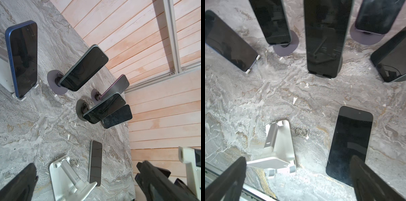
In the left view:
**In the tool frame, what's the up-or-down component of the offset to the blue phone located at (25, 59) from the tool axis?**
up by 6.2 cm

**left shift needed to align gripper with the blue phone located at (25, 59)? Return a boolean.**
true

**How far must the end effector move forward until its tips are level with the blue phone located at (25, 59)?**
approximately 17.4 cm

